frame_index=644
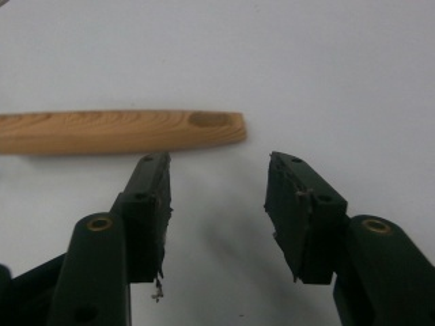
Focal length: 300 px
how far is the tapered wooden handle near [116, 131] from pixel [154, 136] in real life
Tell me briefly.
Best guess: 0.02 m.
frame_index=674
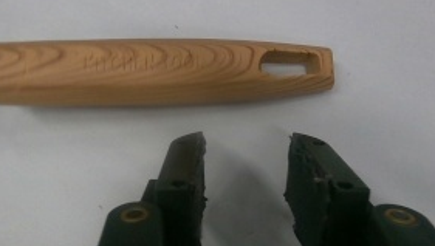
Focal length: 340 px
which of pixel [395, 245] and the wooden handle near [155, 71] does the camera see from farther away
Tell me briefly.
The wooden handle near [155, 71].
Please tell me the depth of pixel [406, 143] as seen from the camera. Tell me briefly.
It's roughly 0.12 m from the lens.
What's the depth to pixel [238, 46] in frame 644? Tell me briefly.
Maybe 0.19 m.
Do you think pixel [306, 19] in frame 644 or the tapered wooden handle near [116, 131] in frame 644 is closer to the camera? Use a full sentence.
The tapered wooden handle near [116, 131] in frame 644 is in front.
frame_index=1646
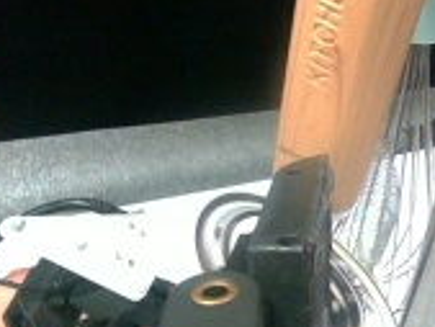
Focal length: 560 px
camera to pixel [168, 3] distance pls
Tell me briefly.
Roughly 1.37 m from the viewpoint.
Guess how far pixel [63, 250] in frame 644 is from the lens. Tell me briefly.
It's 0.13 m away.
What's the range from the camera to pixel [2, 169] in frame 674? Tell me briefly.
0.12 m from the camera.
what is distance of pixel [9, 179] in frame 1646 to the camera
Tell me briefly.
Approximately 1.53 m.
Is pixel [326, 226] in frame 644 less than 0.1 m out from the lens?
yes
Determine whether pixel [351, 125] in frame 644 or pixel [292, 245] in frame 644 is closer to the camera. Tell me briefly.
Should be pixel [292, 245] in frame 644.
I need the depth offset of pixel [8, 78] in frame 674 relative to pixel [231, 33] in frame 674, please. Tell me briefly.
That's about -0.04 m.
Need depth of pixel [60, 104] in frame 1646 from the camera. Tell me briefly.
1.47 m.
